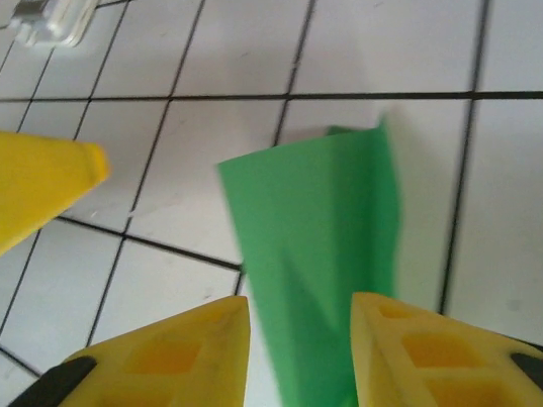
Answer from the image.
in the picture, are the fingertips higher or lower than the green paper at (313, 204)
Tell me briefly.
The fingertips are lower in the picture.
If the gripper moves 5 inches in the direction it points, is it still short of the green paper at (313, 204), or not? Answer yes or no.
no
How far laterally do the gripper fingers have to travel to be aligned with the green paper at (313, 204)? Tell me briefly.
About 0.3 inches to the right, I think.
